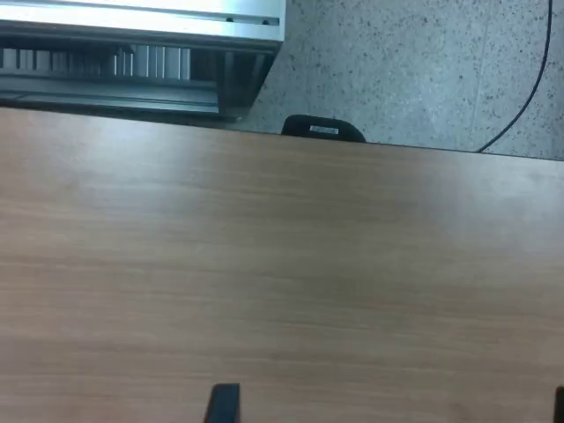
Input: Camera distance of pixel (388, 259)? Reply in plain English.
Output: Estimated at 1.8 ft.
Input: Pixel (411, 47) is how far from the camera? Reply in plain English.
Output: Maybe 4.0 ft.
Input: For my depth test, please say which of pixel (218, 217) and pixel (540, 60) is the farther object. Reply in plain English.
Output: Pixel (540, 60) is more distant.
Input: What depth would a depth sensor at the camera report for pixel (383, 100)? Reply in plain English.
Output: The camera is 4.0 ft from pixel (383, 100).
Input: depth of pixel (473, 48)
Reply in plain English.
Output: The camera is 4.0 ft from pixel (473, 48).
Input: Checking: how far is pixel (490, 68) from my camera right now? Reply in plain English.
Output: The camera is 4.1 ft from pixel (490, 68).
